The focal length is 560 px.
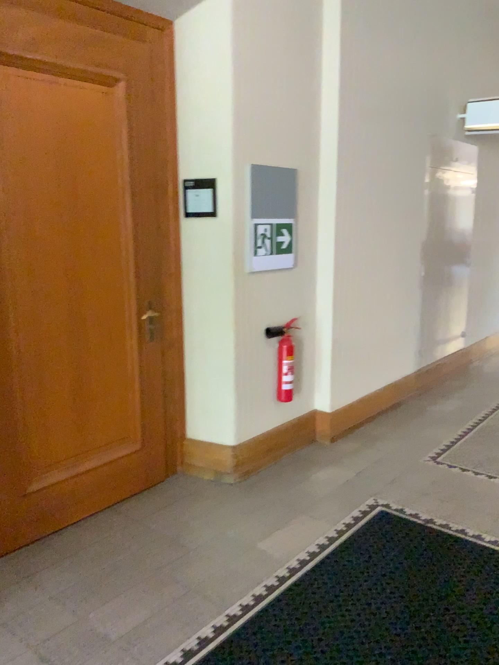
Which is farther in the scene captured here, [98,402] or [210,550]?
[98,402]

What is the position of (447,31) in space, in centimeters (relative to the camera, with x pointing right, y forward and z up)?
(166, 465, 246)

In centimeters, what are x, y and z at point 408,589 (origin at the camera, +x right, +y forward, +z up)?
(66, 229, -109)

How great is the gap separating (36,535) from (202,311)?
4.61 ft

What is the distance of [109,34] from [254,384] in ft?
6.65

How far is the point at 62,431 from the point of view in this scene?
8.95 ft

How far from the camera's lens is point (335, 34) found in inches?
134

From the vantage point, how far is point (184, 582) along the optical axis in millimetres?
2355

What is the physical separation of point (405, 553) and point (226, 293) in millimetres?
1587

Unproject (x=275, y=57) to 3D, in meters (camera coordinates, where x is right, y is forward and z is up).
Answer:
(0.16, 3.21, 1.55)

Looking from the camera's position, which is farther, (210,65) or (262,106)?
(262,106)

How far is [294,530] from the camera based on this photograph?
2.75m

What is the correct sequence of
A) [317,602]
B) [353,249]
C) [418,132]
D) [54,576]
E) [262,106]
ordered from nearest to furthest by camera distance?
[317,602]
[54,576]
[262,106]
[353,249]
[418,132]

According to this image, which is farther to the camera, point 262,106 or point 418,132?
point 418,132

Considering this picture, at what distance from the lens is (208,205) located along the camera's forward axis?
3010 mm

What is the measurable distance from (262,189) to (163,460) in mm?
1713

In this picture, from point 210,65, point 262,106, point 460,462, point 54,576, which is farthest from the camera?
point 460,462

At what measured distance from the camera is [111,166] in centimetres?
279

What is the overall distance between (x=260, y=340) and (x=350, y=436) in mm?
1109

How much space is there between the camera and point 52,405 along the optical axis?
267cm

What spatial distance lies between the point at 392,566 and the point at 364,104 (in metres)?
2.92

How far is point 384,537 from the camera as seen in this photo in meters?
2.67

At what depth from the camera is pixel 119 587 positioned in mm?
2328
